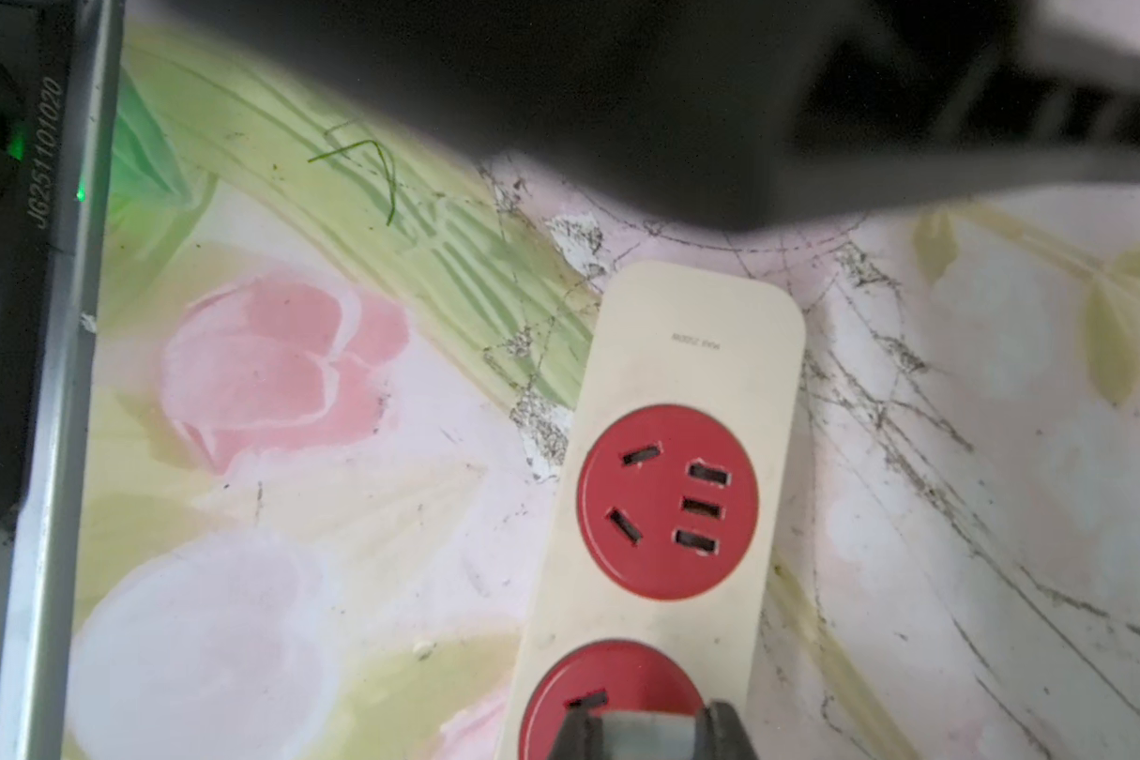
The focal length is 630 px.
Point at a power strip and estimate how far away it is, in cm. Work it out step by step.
Position in the image: (641, 628)
Opposite edges: (537, 592), (754, 643)
Size in the image = sqrt((754 - 537)**2 + (643 - 592)**2) = 223 px
Actual size ~ 4.4 cm
Depth = focal length * actual size / size in the image = 630 * 4.4 / 223 = 12.4 cm
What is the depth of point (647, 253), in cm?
17.3
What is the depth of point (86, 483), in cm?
16.6
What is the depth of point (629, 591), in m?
0.125
